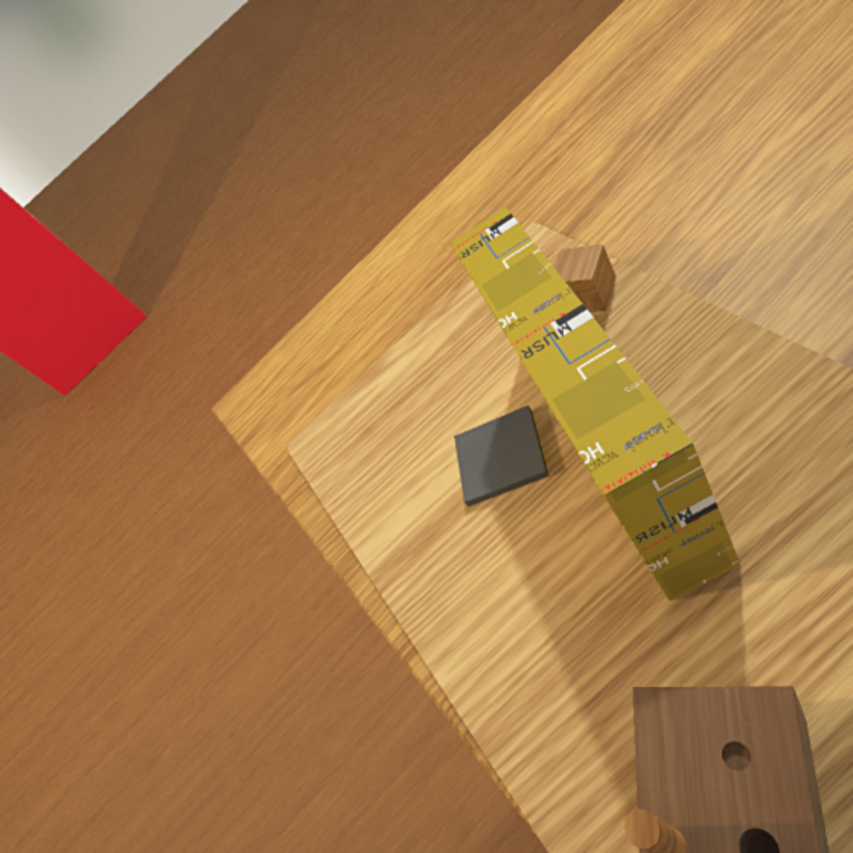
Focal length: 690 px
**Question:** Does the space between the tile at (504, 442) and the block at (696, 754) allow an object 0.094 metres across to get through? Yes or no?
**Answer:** yes

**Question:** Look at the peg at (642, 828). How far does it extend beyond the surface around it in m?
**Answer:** about 0.035 metres

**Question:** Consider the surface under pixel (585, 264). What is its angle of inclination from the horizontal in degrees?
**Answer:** about 0°

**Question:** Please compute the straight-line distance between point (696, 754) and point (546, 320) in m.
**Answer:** about 0.177 metres

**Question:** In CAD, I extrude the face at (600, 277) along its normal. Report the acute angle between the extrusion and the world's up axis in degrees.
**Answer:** about 89°

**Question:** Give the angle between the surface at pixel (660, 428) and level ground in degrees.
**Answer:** about 0°

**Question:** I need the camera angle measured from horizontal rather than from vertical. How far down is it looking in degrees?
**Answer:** about 43°

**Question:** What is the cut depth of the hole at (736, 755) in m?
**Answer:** about 0.003 metres

